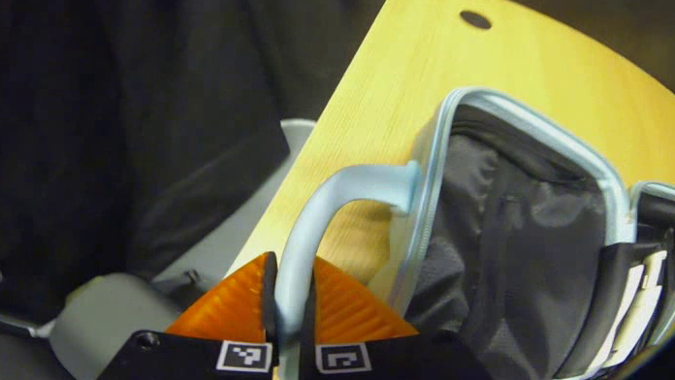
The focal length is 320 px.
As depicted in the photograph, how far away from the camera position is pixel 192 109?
55.7cm

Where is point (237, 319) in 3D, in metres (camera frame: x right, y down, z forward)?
(-0.030, 0.049, 0.089)

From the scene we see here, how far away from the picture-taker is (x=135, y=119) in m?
0.444

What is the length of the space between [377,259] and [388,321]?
14.4 cm

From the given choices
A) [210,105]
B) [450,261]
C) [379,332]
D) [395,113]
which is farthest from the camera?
[210,105]

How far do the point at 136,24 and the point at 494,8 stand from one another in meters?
0.623

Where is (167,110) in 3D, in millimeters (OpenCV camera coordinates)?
(-321, -160, 503)

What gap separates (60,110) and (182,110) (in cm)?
26.2

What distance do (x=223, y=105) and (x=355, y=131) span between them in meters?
0.444

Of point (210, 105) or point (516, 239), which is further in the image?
point (210, 105)

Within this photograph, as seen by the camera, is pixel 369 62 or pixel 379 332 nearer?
pixel 379 332

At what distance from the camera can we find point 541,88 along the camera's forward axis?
34.2 cm

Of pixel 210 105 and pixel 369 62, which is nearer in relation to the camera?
pixel 369 62

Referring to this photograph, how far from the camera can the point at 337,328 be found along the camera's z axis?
92 mm

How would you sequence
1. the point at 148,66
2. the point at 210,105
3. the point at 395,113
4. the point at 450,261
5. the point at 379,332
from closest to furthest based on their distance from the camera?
1. the point at 379,332
2. the point at 450,261
3. the point at 395,113
4. the point at 148,66
5. the point at 210,105

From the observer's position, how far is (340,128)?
293 mm

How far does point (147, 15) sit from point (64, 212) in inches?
15.97

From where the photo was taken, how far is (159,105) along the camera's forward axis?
478mm

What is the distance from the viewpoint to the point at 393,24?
369mm

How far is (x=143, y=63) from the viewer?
398mm

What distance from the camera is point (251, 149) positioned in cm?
75.8

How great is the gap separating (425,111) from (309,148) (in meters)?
0.132

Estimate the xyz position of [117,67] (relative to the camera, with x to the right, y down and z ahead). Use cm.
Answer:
(-33.9, -20.2, 35.5)
